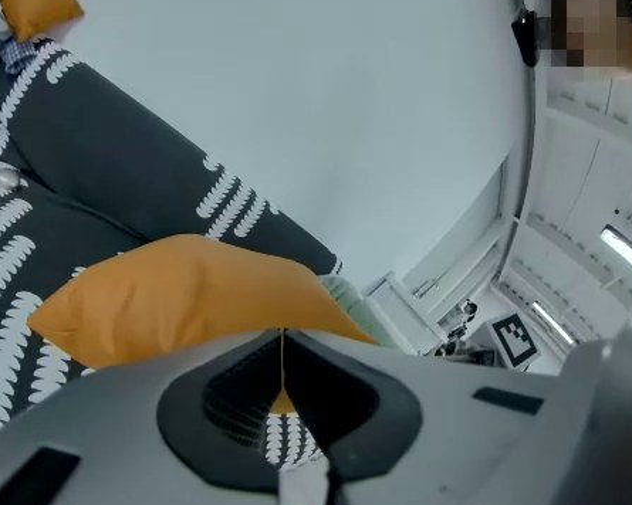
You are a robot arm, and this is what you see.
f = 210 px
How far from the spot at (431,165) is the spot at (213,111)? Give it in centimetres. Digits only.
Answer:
105.8
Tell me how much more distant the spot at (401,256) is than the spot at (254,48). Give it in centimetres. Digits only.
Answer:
100.3
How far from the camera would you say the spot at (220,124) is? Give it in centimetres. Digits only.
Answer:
49.7
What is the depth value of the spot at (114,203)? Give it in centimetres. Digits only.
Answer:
38.0
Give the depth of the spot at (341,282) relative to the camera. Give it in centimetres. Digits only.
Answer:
94.4
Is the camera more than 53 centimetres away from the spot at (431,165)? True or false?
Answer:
True
